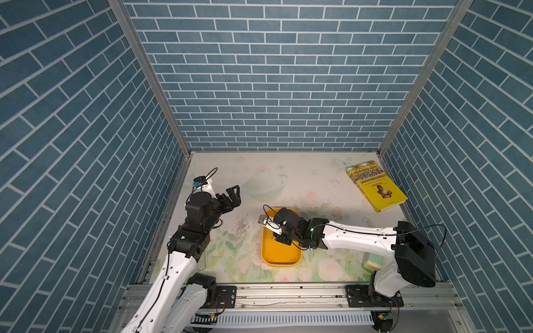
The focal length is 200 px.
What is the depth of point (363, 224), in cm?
95.0
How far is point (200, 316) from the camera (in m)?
0.734
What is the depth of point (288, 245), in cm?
73.2
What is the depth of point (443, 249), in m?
0.822
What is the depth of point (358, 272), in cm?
81.8
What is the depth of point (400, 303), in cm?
73.6
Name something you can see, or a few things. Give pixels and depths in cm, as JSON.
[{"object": "yellow book", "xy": [383, 194], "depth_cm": 100.8}]
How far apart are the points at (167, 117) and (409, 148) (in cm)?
123.8
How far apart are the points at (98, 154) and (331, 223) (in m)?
0.745
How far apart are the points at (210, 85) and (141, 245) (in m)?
0.755
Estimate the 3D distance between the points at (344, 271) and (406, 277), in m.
0.384
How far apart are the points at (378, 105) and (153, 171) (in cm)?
113.0
